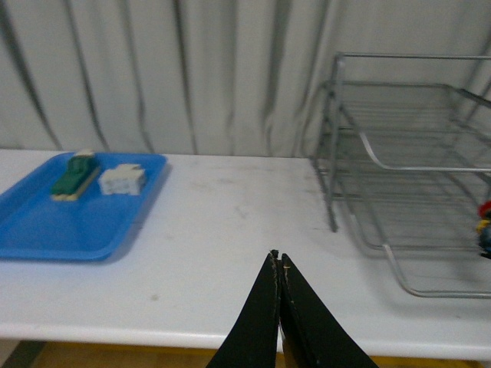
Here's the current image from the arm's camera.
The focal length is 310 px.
Someone sees this photo directly on a screen. Which half, right or left, should they look at to find the white terminal block at (x=126, y=179)?
a) right
b) left
b
Should the operator aim the camera further right or left to frame the white terminal block at (x=126, y=179) in the middle?
a) left
b) right
a
